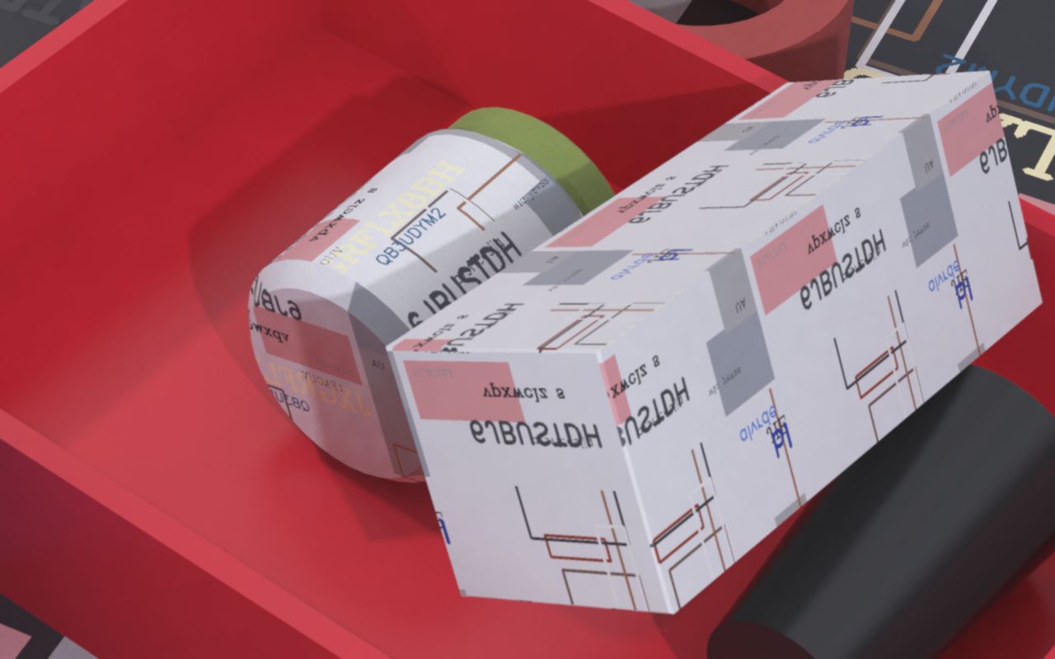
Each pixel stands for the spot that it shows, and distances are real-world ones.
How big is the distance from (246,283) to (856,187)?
0.238 metres

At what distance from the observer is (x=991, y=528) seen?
0.834m

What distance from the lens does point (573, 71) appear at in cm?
98.5

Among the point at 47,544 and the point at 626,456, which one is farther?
the point at 47,544

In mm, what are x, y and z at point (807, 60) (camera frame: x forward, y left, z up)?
(1000, -93, 90)

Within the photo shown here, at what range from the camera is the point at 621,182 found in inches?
39.49

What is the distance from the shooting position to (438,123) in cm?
102.5

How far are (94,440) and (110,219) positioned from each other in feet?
0.320

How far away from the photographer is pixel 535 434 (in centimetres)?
75.7

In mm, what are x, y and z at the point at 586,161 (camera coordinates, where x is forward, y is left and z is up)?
(908, -18, 51)

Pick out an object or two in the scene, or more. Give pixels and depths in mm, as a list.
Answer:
- jar [406, 273]: 863 mm

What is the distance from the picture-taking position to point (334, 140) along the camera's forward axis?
101.7 centimetres

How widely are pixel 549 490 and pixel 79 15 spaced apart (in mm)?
275

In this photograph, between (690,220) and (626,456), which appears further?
(690,220)

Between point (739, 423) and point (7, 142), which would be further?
point (7, 142)

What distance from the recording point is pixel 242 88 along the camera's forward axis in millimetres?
1035

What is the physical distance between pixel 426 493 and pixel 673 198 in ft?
0.443

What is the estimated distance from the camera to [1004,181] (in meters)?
0.873
